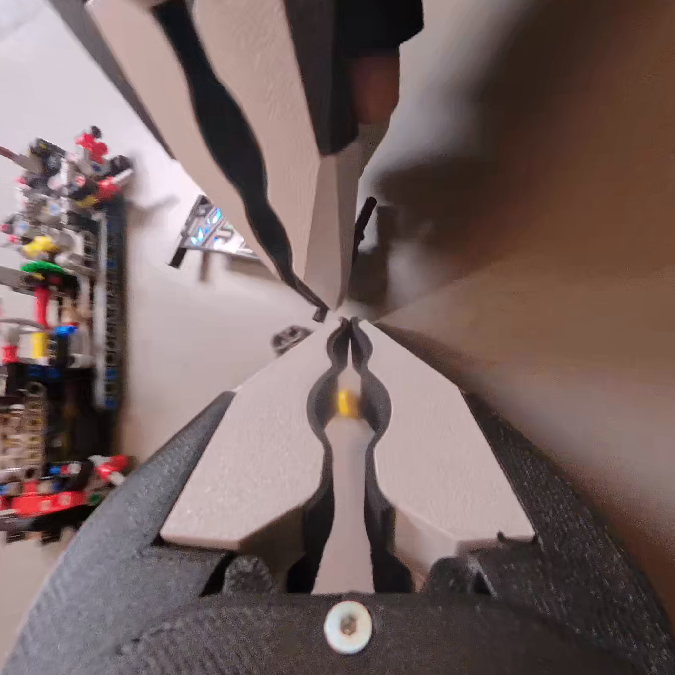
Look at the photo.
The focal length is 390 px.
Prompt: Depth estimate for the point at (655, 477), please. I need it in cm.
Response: The estimated depth of the point at (655, 477) from the camera is 10.7 cm.

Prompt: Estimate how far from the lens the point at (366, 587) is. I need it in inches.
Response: Seen from the camera, the point at (366, 587) lies at a depth of 5.5 in.

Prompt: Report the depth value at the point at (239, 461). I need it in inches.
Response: Along the camera's viewing axis, the point at (239, 461) is 3.0 in out.

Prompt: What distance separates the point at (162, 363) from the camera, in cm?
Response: Measured from the camera, the point at (162, 363) is 21.1 cm away.

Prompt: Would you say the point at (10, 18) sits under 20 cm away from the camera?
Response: no

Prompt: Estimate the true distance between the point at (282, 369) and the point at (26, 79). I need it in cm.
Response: The vector from the point at (282, 369) to the point at (26, 79) has a length of 38.7 cm.

